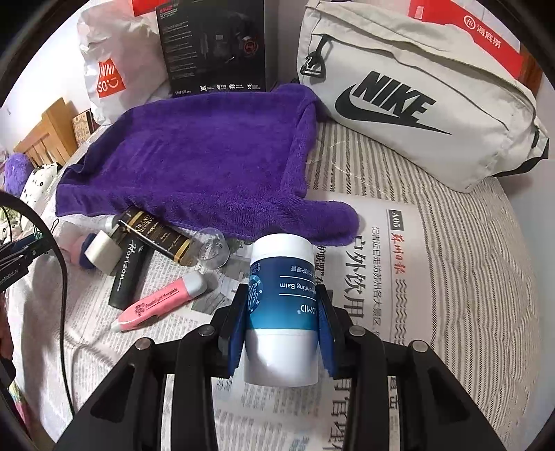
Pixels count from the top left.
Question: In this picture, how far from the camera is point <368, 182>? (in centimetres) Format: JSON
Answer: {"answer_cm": 20.3}

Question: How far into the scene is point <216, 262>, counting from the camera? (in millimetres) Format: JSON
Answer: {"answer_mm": 155}

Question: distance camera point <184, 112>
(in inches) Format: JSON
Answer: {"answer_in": 10.6}

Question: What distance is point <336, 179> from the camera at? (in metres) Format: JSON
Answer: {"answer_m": 0.202}

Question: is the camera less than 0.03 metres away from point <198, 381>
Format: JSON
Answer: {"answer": false}

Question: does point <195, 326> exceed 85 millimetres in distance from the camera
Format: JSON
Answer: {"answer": true}

